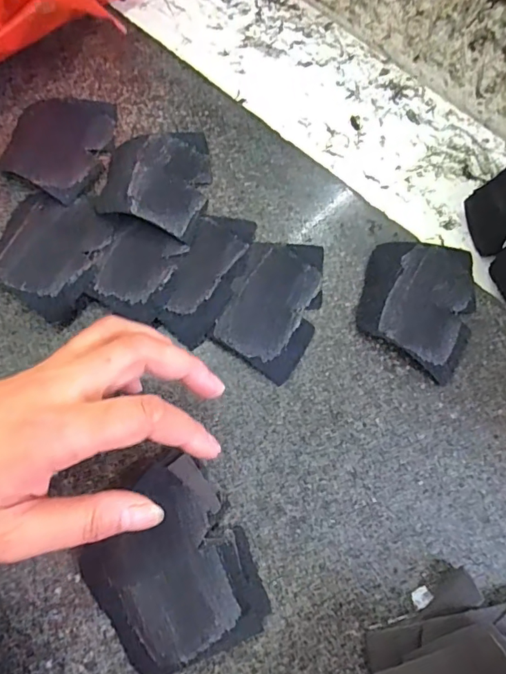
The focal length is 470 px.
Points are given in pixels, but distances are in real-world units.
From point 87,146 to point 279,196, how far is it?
146 millimetres

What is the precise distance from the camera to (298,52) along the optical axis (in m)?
0.43

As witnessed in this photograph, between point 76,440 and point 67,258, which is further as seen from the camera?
point 67,258

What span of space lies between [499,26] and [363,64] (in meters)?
0.12

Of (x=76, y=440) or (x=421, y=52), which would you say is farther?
(x=421, y=52)

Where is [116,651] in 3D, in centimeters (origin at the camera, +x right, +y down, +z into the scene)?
(-7.3, 16.7, 25.0)

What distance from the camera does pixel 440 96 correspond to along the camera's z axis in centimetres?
41.6

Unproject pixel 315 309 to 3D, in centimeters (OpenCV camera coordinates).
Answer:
(4.3, -1.9, 31.8)

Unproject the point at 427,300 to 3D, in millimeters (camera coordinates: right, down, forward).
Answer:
(117, -25, 313)

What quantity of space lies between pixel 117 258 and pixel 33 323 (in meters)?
0.07

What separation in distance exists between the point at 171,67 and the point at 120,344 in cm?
27.7

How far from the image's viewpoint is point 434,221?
1.222 feet

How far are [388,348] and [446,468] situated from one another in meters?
0.08

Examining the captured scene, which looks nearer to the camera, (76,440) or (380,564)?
(76,440)

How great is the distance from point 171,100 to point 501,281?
291mm

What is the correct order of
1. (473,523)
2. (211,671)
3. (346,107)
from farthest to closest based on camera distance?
1. (346,107)
2. (473,523)
3. (211,671)

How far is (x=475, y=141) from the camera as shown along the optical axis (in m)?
0.40

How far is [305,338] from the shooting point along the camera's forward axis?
0.31 metres

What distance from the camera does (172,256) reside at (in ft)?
1.04

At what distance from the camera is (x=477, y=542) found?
0.27 m

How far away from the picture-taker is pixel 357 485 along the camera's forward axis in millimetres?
283

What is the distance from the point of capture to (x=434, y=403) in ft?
0.99

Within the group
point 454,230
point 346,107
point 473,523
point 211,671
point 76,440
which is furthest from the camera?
point 346,107
